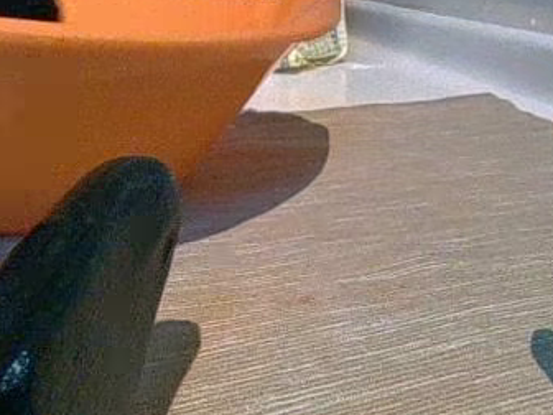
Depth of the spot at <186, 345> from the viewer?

About 0.139 m from the camera.

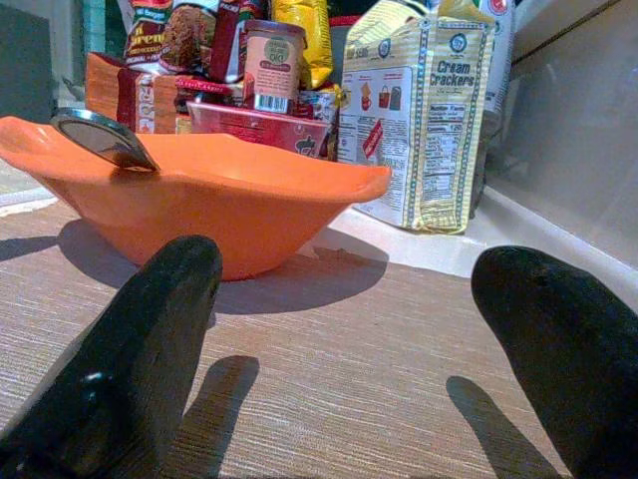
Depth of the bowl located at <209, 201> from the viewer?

About 0.139 m from the camera.

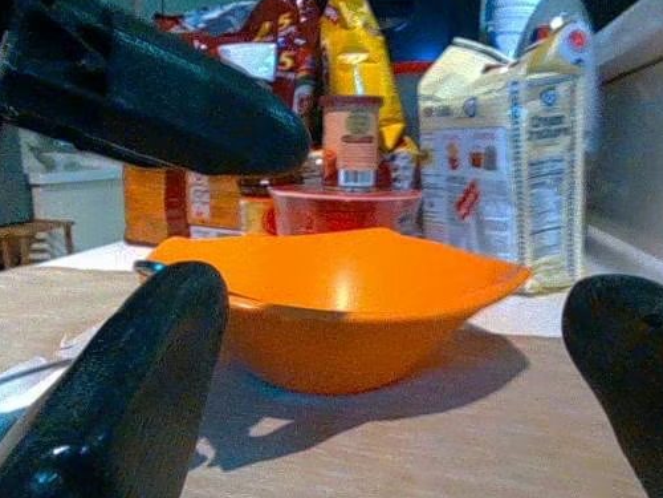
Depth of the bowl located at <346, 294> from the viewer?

About 0.348 m from the camera.

